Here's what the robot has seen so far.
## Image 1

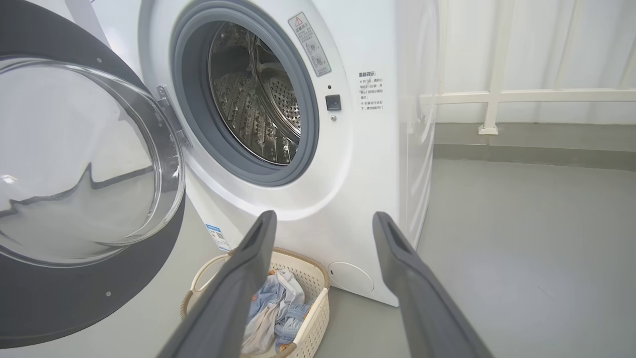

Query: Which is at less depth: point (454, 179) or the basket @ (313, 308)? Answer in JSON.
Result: {"result": "basket @ (313, 308)"}
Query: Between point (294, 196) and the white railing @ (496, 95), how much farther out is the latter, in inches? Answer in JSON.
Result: {"result_in": 17.4}
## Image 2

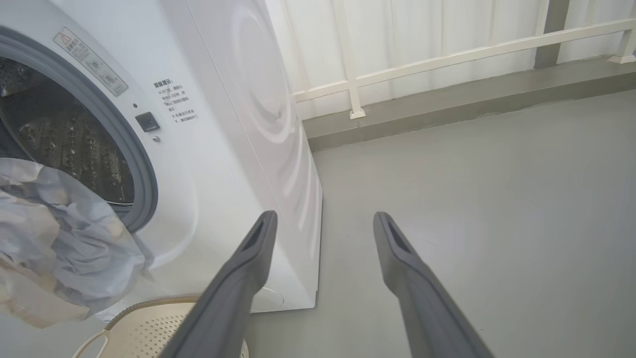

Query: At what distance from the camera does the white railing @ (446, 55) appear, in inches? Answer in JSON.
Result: {"result_in": 40.7}
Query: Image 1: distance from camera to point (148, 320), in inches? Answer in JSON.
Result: {"result_in": 26.2}
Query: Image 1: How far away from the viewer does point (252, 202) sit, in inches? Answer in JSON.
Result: {"result_in": 23.4}
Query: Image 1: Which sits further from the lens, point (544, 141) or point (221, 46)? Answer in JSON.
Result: {"result": "point (544, 141)"}
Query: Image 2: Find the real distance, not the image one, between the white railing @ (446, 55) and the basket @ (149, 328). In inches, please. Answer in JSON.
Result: {"result_in": 55.0}
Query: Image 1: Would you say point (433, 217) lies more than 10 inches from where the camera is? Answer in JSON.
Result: {"result": true}
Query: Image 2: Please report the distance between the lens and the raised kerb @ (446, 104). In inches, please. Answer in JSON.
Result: {"result_in": 40.8}
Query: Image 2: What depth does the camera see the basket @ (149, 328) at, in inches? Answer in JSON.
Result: {"result_in": 20.8}
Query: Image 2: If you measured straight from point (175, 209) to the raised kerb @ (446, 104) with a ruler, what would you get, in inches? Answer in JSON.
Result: {"result_in": 43.4}
